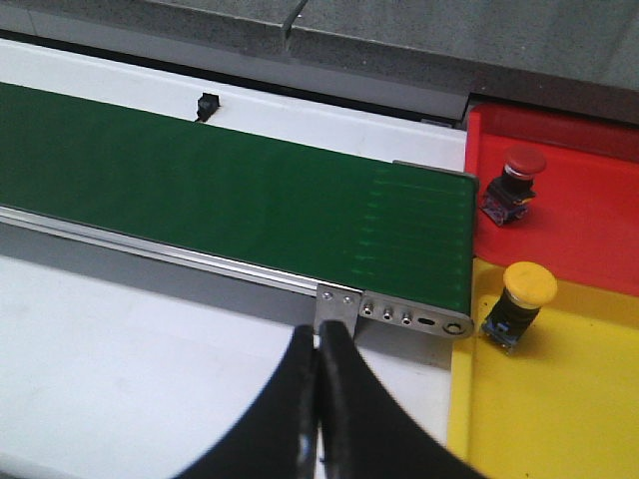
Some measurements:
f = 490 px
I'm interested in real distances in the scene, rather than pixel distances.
distance from the spot at pixel (418, 161) to the spot at pixel (401, 137): 45 mm.
camera-to-spot at pixel (527, 421) distance: 363 mm.
depth excess of the spot at pixel (401, 137) over the spot at pixel (290, 187): 169 mm.
sensor-to-spot at pixel (619, 230) distance: 501 mm.
the spot at pixel (617, 161) observed depth: 576 mm.
lens-to-spot at pixel (418, 161) distance: 562 mm.
